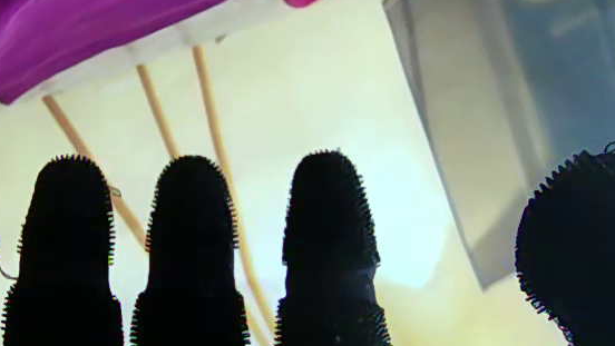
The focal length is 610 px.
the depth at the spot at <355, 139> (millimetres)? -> 709 mm
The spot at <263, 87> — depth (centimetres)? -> 65.3 cm
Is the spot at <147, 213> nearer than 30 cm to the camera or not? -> nope
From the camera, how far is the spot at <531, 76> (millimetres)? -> 846 mm
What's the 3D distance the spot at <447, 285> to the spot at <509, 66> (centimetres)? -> 28.9 cm
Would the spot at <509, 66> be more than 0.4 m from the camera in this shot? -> yep
